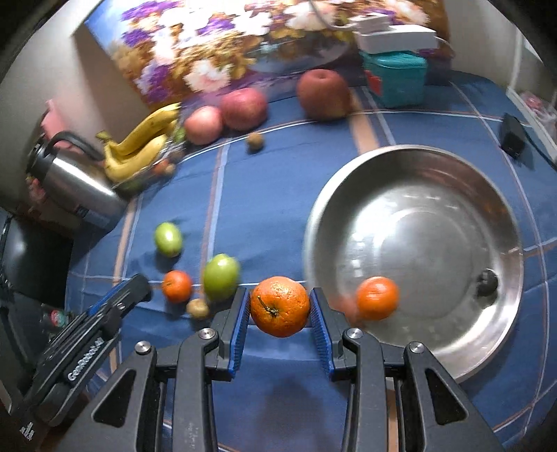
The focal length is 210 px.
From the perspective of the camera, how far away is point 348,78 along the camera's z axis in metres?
0.265

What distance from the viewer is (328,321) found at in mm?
85

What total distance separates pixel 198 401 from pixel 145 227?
1.148 feet

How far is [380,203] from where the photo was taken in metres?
0.199

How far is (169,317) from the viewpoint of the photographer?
0.783 feet

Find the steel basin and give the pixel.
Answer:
[505, 216]

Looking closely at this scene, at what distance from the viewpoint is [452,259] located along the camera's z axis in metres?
0.156

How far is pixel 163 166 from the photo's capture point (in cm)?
32.0

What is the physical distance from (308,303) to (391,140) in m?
0.224

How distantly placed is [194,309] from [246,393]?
0.352 feet

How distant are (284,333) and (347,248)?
0.115 meters

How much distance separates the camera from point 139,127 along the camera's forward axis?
0.281 meters

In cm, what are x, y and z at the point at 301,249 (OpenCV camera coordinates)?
(2.3, 1.0, 21.1)

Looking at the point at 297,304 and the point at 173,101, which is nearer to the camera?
the point at 297,304

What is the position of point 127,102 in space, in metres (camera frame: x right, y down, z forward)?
(-0.305, -0.277, 0.284)

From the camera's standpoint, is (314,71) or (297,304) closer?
(297,304)

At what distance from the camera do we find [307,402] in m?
0.157

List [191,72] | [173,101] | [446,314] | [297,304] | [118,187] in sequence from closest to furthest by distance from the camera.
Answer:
[297,304], [446,314], [191,72], [173,101], [118,187]
